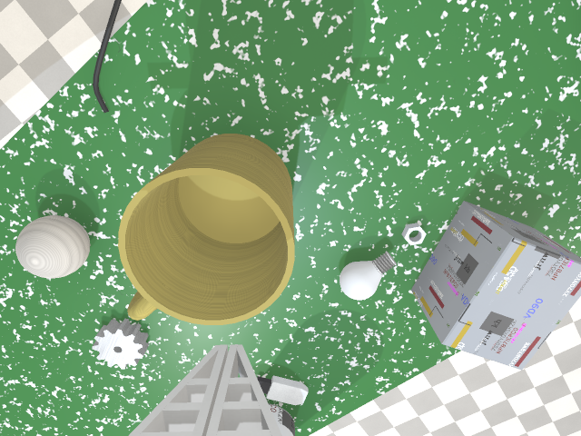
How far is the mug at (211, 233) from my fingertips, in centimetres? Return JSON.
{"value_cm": 13.1}
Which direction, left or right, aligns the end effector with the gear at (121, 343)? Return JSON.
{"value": "left"}
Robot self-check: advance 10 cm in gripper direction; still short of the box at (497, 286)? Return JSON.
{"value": false}
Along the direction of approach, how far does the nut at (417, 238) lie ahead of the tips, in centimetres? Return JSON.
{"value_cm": 12.8}
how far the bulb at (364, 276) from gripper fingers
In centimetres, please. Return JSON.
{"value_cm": 13.3}
